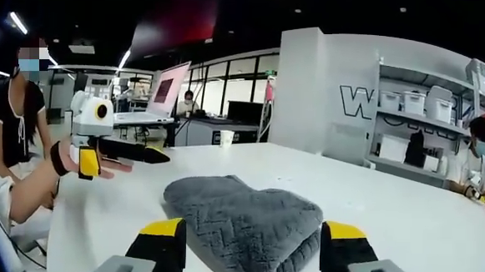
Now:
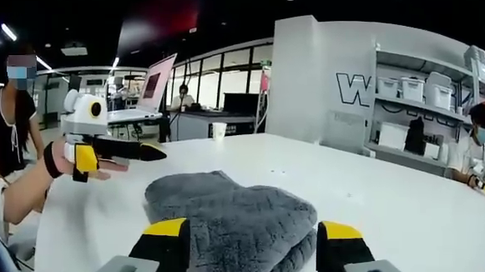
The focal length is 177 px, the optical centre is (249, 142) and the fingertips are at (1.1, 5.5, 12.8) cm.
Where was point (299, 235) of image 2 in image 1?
[309, 230]
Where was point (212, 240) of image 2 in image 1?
[236, 233]
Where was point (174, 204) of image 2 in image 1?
[197, 202]
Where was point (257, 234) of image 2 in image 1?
[276, 227]
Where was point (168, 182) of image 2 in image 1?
[187, 183]
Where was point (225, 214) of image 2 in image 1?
[246, 211]
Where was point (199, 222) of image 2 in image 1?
[224, 217]
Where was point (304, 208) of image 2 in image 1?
[313, 208]
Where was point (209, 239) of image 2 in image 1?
[233, 232]
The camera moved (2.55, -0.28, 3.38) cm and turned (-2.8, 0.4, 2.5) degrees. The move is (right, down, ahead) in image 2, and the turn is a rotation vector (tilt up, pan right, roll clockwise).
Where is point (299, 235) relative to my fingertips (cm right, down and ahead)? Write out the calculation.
Match in image 1: (309, 230)
Lens distortion: significant, but it mostly cancels in the depth
Corrected for the turn = (309, 230) rotated by (2.8, -0.4, -2.5) degrees = (310, 217)
Shift in y = 217 − 235 = -18 px
Pixels from centre = 217 − 142 = 75 px
Depth = (focal length × move down − pixels from centre × move ahead) / shift = (177 × (-0.28) − 75 × 3.38) / (-18) = (-49.56 − 253.5) / (-18) = -303.06 / (-18) = 16.8 cm
Right of the camera ≈ 5.5 cm
Down from the camera ≈ 10.1 cm
From the fingertips = (right, down, depth) − fingertips = (5.5, 10.1, 16.8) − (1.1, 5.5, 12.8) = (4.4, 4.6, 4.0) cm
If I closed now, would that point be between the fingertips? no
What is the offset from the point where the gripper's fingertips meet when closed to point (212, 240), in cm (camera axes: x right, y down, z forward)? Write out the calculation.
Match in image 1: (236, 233)
Lens distortion: too large to triangulate
Depth ≈ 15.5 cm
Right of the camera ≈ -3.7 cm
Down from the camera ≈ 9.8 cm
From the fingertips = (right, down, depth) − fingertips = (-3.7, 9.8, 15.5) − (1.1, 5.5, 12.8) = (-4.8, 4.3, 2.7) cm
If I closed now, would that point be between the fingertips? no
